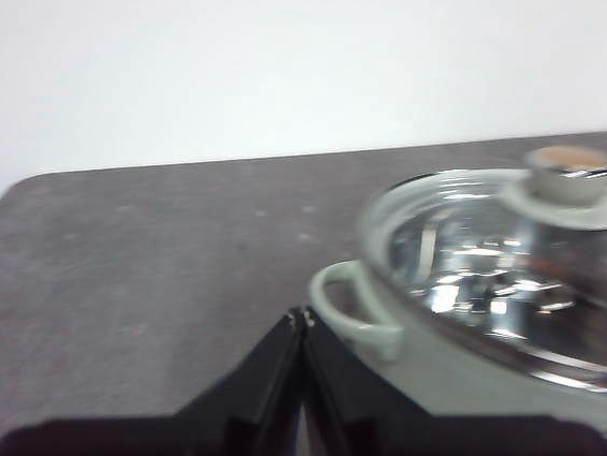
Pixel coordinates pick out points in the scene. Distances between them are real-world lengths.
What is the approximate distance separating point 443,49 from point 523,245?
496 mm

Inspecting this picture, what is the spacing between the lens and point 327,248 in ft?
1.861

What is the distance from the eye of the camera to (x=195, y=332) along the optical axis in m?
0.450

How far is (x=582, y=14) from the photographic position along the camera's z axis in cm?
75.7

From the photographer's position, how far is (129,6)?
66.7 centimetres

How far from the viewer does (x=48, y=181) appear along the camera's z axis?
75.2cm

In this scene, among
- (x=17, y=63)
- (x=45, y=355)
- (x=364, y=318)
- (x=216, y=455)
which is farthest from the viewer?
(x=17, y=63)

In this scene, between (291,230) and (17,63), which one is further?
(17,63)

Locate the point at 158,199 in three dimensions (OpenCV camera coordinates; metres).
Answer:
(-0.205, -0.041, 0.687)

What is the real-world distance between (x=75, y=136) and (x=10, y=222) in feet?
0.571

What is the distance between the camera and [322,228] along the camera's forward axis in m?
0.607

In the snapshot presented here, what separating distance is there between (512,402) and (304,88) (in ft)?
2.013

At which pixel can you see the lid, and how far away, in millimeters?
(506, 268), 374 millimeters

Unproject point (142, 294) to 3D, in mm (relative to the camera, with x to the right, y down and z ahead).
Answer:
(-165, 68, 500)

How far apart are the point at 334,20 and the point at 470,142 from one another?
317 mm

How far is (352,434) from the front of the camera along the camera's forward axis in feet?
0.227

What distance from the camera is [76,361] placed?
42.1 centimetres

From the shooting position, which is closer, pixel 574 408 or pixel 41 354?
pixel 574 408
